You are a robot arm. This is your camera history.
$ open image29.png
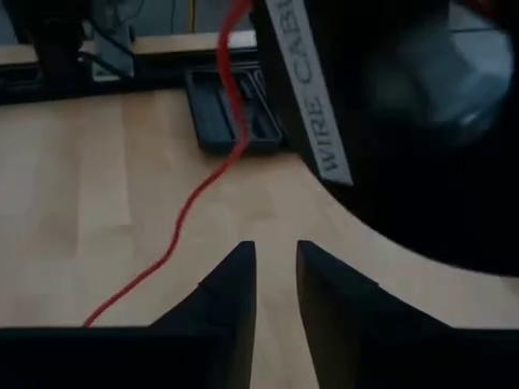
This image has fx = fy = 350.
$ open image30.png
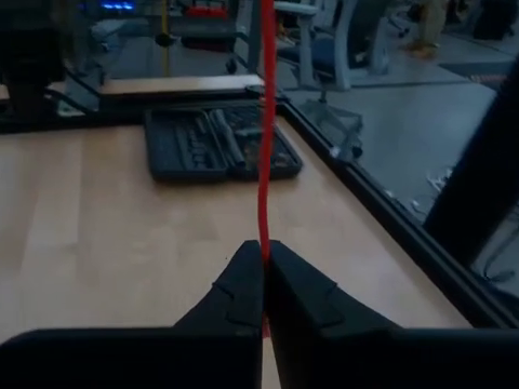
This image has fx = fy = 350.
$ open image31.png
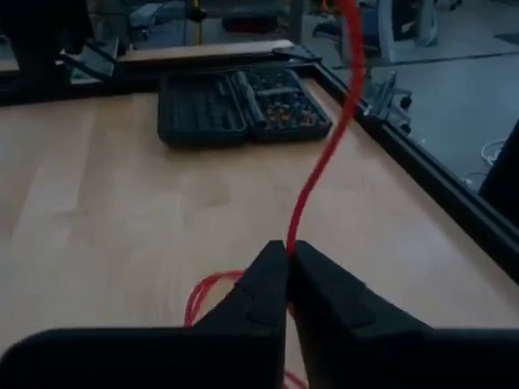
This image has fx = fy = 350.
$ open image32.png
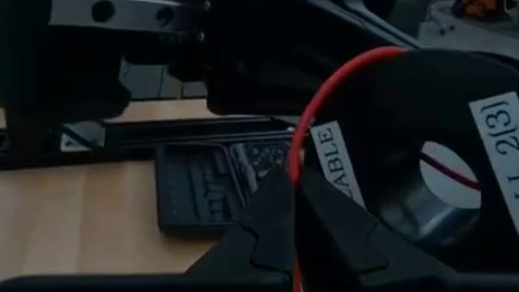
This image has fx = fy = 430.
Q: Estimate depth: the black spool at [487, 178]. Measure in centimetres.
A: 11.0
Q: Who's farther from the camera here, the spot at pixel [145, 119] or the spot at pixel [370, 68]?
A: spot at pixel [145, 119]
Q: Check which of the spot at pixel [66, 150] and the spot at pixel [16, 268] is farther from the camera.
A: spot at pixel [66, 150]
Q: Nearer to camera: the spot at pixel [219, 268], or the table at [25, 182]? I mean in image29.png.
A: spot at pixel [219, 268]
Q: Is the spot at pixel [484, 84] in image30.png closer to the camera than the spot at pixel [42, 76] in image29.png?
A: No
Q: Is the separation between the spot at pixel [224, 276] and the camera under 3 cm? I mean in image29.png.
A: No
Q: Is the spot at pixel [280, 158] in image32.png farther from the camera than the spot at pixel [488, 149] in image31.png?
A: No
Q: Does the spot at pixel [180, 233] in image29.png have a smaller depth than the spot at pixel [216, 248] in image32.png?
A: No
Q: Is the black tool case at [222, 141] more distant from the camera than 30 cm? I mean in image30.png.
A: Yes
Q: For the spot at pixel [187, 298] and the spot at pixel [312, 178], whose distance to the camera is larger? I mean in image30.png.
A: spot at pixel [312, 178]
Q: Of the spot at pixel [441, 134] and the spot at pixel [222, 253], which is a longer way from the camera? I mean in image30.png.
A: spot at pixel [441, 134]
